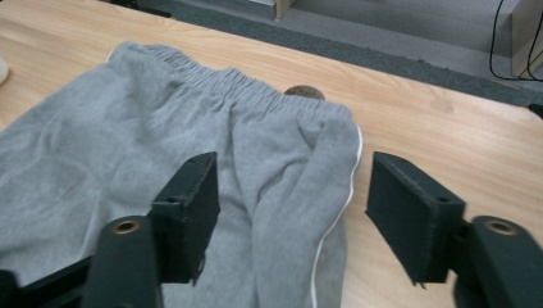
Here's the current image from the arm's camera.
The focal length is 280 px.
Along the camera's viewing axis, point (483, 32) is 54.6 in out.
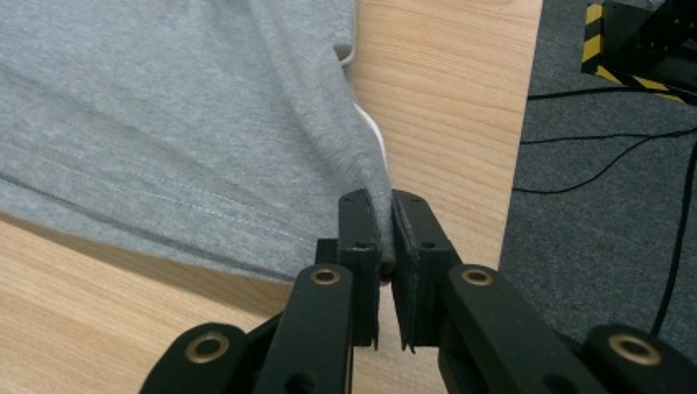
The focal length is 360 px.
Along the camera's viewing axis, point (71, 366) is 5.5 in out.
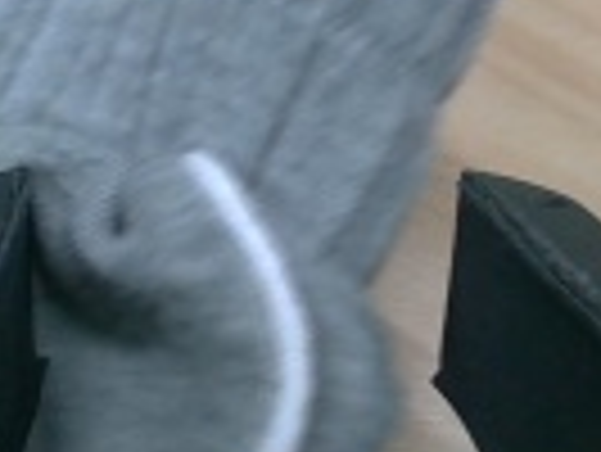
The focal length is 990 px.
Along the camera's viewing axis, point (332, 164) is 4.1 in out.
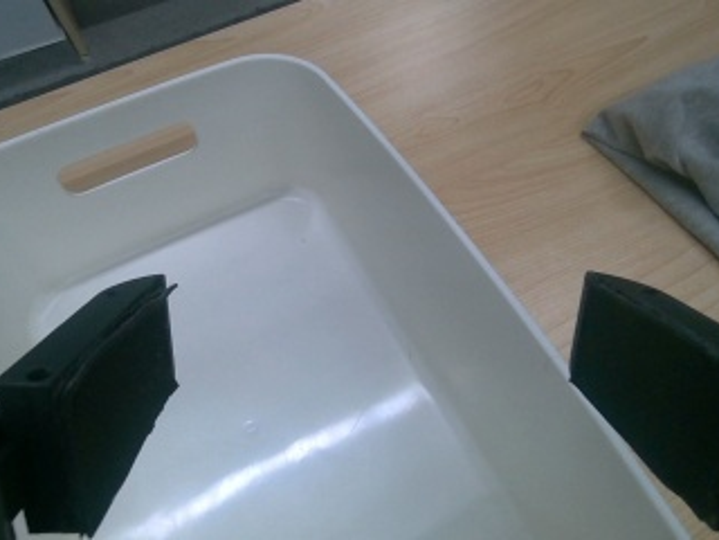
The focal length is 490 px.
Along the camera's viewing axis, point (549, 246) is 11.4 in out.
